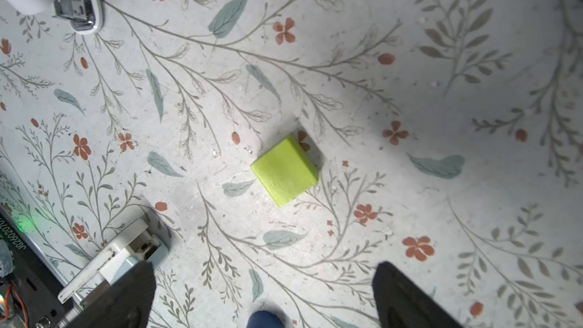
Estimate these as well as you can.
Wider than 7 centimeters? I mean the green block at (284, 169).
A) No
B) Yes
A
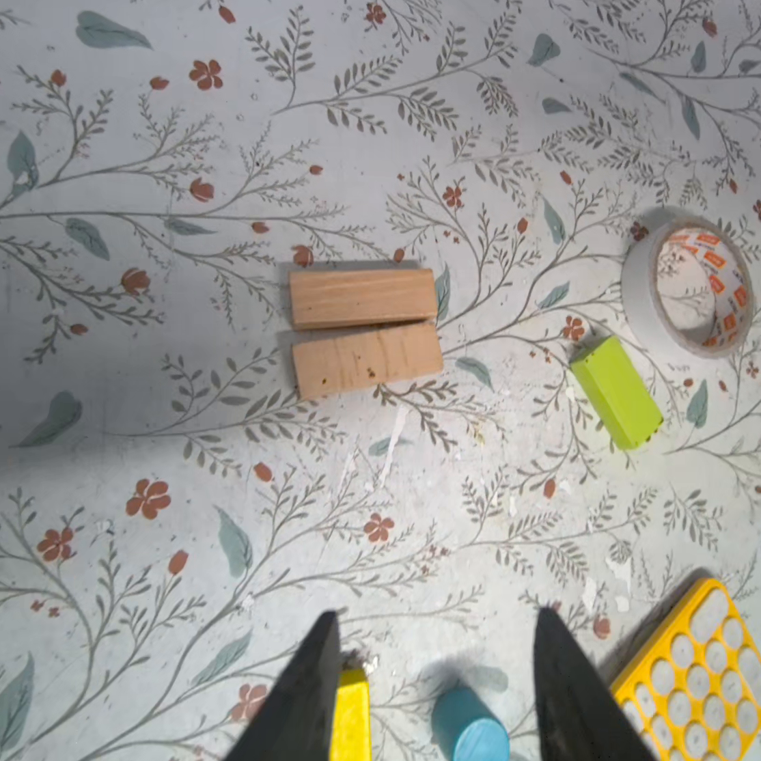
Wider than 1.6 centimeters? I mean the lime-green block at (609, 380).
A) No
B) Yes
B
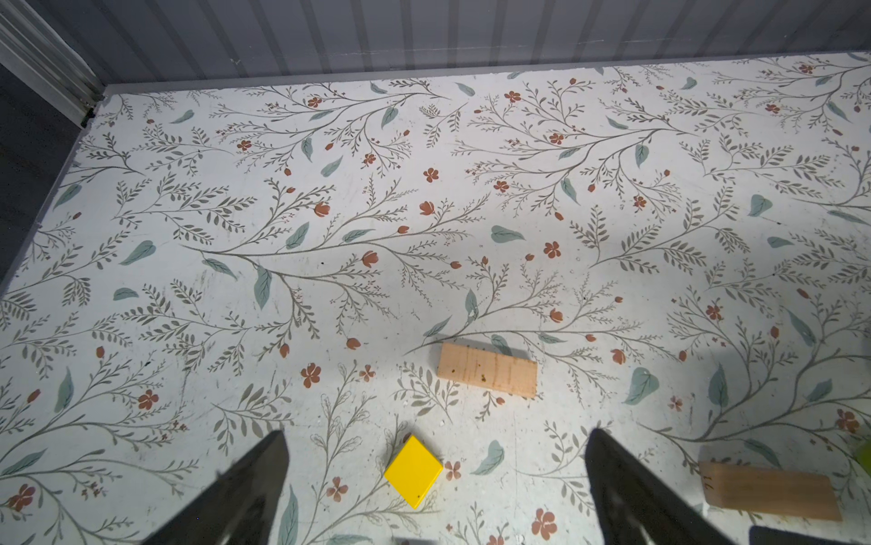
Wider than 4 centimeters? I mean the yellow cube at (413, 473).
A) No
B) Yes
A
